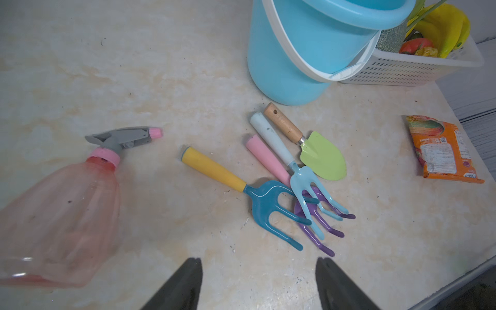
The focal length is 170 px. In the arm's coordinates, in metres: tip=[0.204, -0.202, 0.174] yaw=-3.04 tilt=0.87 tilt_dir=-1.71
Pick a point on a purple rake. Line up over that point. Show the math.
Purple rake: at (264, 156)
Spot straight below the gripper: (223, 246)
Error right in the image: about 0.057 m
Error up in the image: about 0.124 m
Image right, in the arm's axes = (cos(yaw), sin(yaw)) = (cos(-3.04), sin(-3.04)) = (-0.995, -0.101)
Image up, in the arm's axes = (-sin(yaw), cos(yaw)) = (0.101, -0.995)
Move = error right * image right + error up * image up = 0.057 * (-0.995, -0.101) + 0.124 * (0.101, -0.995) = (-0.044, -0.129) m
New position = tip + move = (0.204, -0.202) + (-0.044, -0.129) = (0.160, -0.331) m
Length of the move = sqrt((-0.044)^2 + (-0.129)^2) = 0.136 m
Already lined up (within 0.02 m)? 0.136 >= 0.02, so no
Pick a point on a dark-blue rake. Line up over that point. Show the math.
Dark-blue rake: at (265, 203)
Spot straight below the gripper: (223, 246)
Error right in the image: about 0.058 m
Error up in the image: about 0.054 m
Image right, in the arm's axes = (cos(yaw), sin(yaw)) = (cos(-3.04), sin(-3.04)) = (-0.995, -0.101)
Image up, in the arm's axes = (-sin(yaw), cos(yaw)) = (0.101, -0.995)
Move = error right * image right + error up * image up = 0.058 * (-0.995, -0.101) + 0.054 * (0.101, -0.995) = (-0.052, -0.060) m
New position = tip + move = (0.204, -0.202) + (-0.052, -0.060) = (0.152, -0.262) m
Length of the move = sqrt((-0.052)^2 + (-0.060)^2) = 0.079 m
Already lined up (within 0.02 m)? 0.079 >= 0.02, so no
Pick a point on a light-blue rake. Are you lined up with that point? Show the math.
Light-blue rake: at (302, 178)
Spot straight below the gripper: (223, 246)
Error right in the image: about 0.122 m
Error up in the image: about 0.095 m
Image right, in the arm's axes = (cos(yaw), sin(yaw)) = (cos(-3.04), sin(-3.04)) = (-0.995, -0.101)
Image up, in the arm's axes = (-sin(yaw), cos(yaw)) = (0.101, -0.995)
Move = error right * image right + error up * image up = 0.122 * (-0.995, -0.101) + 0.095 * (0.101, -0.995) = (-0.112, -0.107) m
New position = tip + move = (0.204, -0.202) + (-0.112, -0.107) = (0.092, -0.309) m
Length of the move = sqrt((-0.112)^2 + (-0.107)^2) = 0.155 m
Lined up (within 0.02 m)? 0.155 >= 0.02, so no
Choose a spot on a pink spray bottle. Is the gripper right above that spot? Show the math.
Pink spray bottle: at (62, 220)
Spot straight below the gripper: (223, 246)
Error right in the image: about -0.151 m
Error up in the image: about 0.025 m
Image right, in the arm's axes = (cos(yaw), sin(yaw)) = (cos(-3.04), sin(-3.04)) = (-0.995, -0.101)
Image up, in the arm's axes = (-sin(yaw), cos(yaw)) = (0.101, -0.995)
Move = error right * image right + error up * image up = -0.151 * (-0.995, -0.101) + 0.025 * (0.101, -0.995) = (0.153, -0.010) m
New position = tip + move = (0.204, -0.202) + (0.153, -0.010) = (0.357, -0.212) m
Length of the move = sqrt(0.153^2 + (-0.010)^2) = 0.153 m
Lined up (within 0.02 m)? 0.153 >= 0.02, so no
